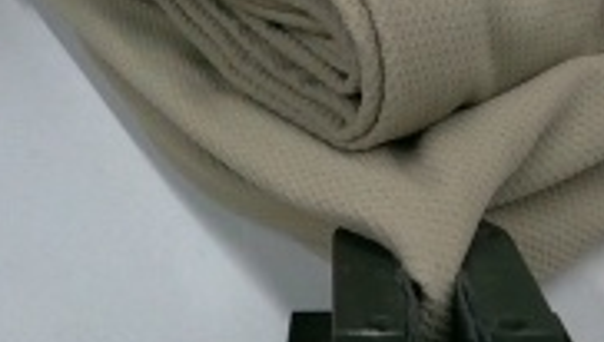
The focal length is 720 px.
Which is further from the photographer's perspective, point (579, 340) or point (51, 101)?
point (51, 101)

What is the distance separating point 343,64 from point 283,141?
14mm

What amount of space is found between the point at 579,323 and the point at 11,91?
11.1 centimetres

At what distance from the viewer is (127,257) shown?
0.389 feet

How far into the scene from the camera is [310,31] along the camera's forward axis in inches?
3.86

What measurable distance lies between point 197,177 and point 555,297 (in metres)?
0.054

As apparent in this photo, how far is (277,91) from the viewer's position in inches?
4.09

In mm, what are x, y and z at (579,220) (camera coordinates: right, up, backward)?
(38, -7, -96)

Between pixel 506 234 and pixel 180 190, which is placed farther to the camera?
pixel 180 190

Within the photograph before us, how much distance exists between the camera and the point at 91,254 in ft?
0.411

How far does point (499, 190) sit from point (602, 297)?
0.067ft

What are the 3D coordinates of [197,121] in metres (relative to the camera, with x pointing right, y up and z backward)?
(-0.015, 0.007, -0.107)

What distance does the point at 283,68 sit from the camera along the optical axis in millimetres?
102

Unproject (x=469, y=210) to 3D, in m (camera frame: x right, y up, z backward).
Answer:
(0.021, -0.005, -0.088)

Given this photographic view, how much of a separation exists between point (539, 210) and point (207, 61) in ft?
0.185

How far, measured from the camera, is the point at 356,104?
9.4 centimetres

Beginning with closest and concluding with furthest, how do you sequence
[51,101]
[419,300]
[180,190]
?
[419,300] < [180,190] < [51,101]

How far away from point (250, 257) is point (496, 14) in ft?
0.150

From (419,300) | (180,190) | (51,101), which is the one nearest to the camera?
(419,300)

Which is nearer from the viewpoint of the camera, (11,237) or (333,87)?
(333,87)

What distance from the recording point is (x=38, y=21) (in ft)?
0.495

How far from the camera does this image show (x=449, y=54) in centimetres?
8.8

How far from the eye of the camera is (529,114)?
0.306 feet
